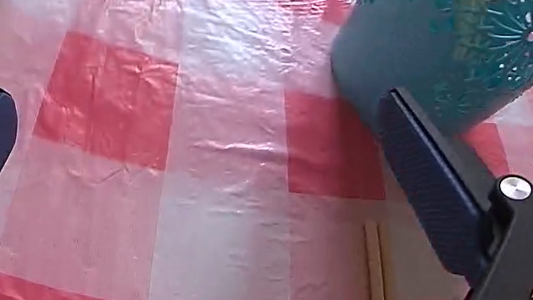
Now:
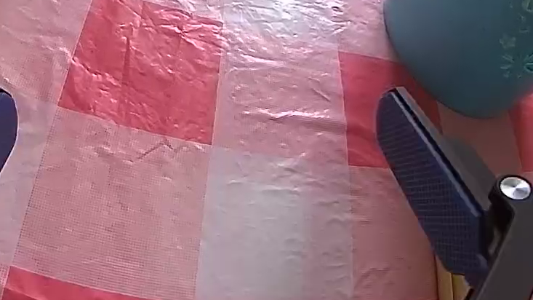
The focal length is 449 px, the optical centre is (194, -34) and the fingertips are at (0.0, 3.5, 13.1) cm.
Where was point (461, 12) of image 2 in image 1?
[397, 57]
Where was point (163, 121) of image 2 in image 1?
[123, 150]
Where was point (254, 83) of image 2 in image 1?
[205, 118]
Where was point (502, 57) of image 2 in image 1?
[436, 98]
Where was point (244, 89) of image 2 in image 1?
[196, 123]
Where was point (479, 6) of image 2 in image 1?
[413, 53]
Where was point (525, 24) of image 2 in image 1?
[455, 70]
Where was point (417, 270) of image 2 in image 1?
[350, 286]
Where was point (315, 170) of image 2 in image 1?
[257, 195]
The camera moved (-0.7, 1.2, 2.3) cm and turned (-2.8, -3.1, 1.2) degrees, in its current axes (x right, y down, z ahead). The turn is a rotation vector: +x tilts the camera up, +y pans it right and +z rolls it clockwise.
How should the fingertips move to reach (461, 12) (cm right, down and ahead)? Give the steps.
Match in image 1: (397, 57)
Lens distortion: too large to triangulate
Depth by eye ≈ 16.4 cm
Right of the camera ≈ 11.2 cm
Down from the camera ≈ 1.9 cm
Offset = (right, down, depth) - fingertips = (11.2, 1.9, 16.4) - (0.0, 3.5, 13.1) = (11.2, -1.6, 3.3) cm
Would the fingertips close on that exact spot? no
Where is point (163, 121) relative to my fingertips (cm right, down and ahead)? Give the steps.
Match in image 1: (123, 150)
Lens distortion: too large to triangulate
Depth by eye ≈ 14.7 cm
Right of the camera ≈ -1.0 cm
Down from the camera ≈ 5.3 cm
Offset = (right, down, depth) - fingertips = (-1.0, 5.3, 14.7) - (0.0, 3.5, 13.1) = (-1.0, 1.8, 1.6) cm
Would the fingertips close on that exact spot? no
